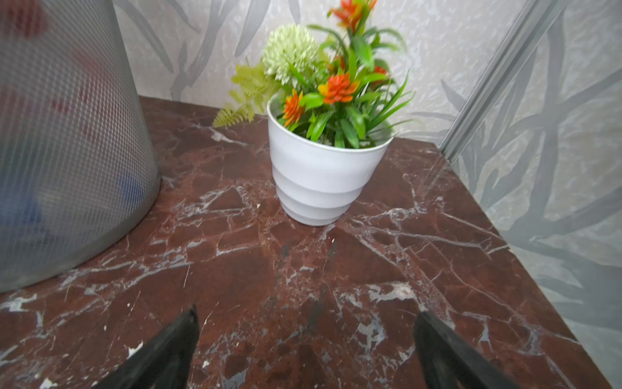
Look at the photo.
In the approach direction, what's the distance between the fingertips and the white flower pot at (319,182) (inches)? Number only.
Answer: 5.0
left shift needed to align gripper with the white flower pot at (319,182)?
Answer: No
